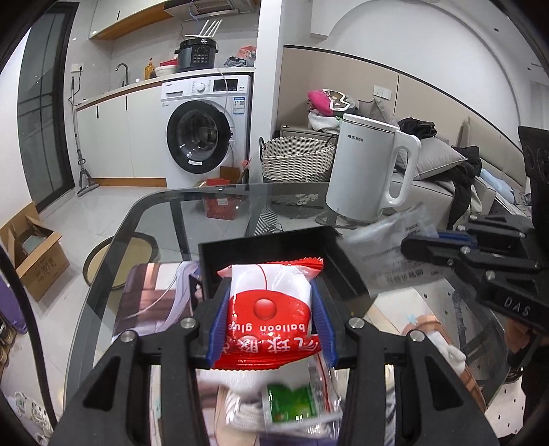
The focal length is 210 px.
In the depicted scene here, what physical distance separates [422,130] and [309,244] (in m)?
1.503

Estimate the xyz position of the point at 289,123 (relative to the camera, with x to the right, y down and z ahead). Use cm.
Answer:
(13.1, -87.3, 160.2)

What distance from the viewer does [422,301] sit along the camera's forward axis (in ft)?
0.844

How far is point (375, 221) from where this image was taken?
461 millimetres

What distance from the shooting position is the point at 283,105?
154.8cm

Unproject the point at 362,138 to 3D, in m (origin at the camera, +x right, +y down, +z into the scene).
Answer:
(0.175, -0.176, 0.363)

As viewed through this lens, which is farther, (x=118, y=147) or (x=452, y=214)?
(x=118, y=147)

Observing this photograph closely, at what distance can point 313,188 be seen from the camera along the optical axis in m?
0.583

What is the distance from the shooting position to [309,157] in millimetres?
1038

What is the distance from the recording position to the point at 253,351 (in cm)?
8.4

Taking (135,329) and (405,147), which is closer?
(135,329)

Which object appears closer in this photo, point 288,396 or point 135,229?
point 288,396

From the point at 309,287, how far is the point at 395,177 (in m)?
1.262

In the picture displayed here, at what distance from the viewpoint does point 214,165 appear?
1214mm

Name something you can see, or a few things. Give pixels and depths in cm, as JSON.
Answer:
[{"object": "red balloon glue packet", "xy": [271, 309], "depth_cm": 9.7}, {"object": "counter", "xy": [165, 220], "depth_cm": 45.6}]

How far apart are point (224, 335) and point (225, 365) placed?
0.060ft

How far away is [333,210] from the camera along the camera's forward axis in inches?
18.91

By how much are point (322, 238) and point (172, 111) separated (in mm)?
1330
